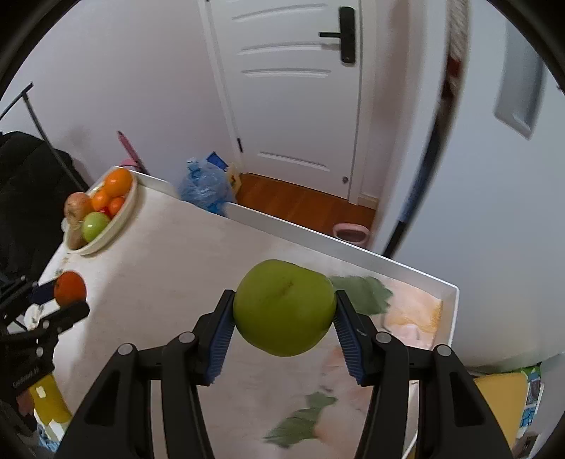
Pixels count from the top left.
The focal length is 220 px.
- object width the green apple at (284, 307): 5 cm
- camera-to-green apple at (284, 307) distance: 9 cm
